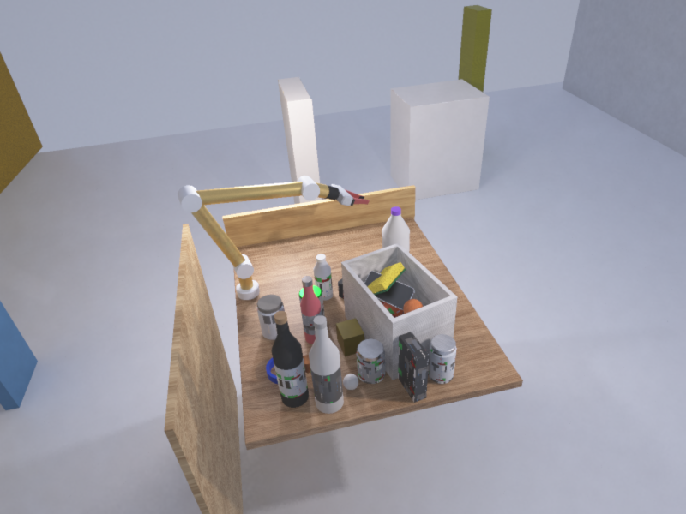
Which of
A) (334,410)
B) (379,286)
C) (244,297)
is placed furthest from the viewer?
(244,297)

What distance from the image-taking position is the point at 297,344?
1212 mm

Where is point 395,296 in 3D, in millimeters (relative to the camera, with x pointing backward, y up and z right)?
(-1417, -116, 154)

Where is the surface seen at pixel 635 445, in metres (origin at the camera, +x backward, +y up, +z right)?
(-2.079, -0.810, 1.254)

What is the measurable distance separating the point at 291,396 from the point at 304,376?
0.204 feet

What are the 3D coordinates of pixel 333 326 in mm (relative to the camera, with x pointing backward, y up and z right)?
(-1546, -223, -29)

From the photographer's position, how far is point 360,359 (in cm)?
130.9

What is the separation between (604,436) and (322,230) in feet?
5.002

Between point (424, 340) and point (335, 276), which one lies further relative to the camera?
point (335, 276)

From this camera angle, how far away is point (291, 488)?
2016 millimetres

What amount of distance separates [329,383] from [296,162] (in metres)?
1.918

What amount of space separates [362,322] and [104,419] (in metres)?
1.634

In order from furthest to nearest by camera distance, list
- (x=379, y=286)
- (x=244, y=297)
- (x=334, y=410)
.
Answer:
(x=244, y=297) > (x=379, y=286) > (x=334, y=410)

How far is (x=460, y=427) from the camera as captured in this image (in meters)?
2.201

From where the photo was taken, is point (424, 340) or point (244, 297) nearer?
point (424, 340)

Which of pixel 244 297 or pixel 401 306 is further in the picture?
pixel 244 297

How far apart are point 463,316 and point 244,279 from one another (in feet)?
2.401

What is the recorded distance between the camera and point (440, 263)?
1783mm

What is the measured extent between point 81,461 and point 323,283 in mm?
1501

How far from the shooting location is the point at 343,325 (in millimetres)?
1443

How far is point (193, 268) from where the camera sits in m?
1.804

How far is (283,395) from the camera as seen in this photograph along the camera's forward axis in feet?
4.215

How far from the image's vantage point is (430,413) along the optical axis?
227.3 centimetres
